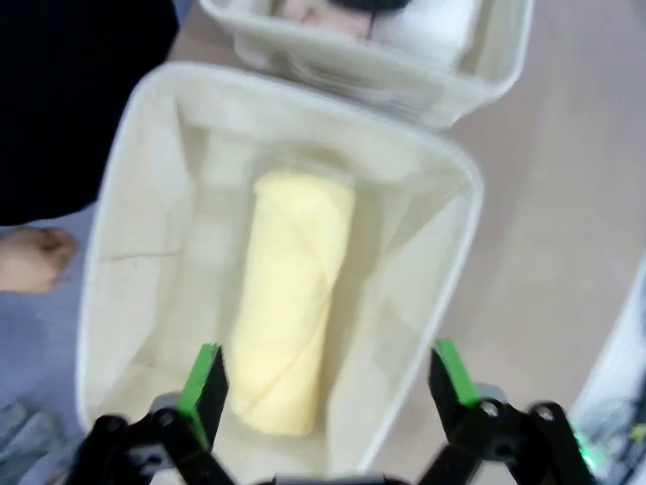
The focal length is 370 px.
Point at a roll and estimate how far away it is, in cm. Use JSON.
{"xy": [287, 303], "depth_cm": 27.1}
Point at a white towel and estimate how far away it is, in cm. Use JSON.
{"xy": [434, 25], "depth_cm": 22.4}
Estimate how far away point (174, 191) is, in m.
0.276
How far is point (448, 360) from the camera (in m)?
0.113
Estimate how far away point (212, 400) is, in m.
0.116
